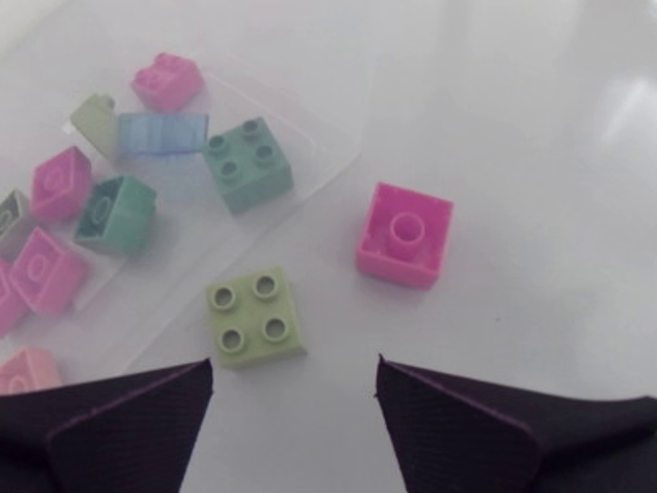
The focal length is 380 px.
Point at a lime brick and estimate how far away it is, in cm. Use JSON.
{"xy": [256, 316], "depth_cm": 13.4}
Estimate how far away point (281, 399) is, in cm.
14.1
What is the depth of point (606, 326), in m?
0.13
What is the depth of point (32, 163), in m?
0.21
